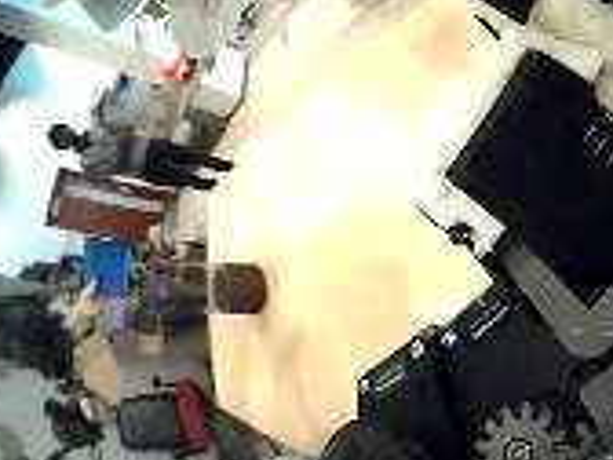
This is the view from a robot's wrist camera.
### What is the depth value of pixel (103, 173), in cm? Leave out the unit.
172.8

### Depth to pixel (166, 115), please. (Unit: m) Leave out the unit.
3.823

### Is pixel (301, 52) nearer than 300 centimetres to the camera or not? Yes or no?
Yes

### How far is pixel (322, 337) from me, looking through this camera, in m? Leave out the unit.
0.492

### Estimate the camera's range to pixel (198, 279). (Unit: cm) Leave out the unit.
56.2

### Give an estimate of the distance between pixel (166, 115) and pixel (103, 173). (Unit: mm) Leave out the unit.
2612

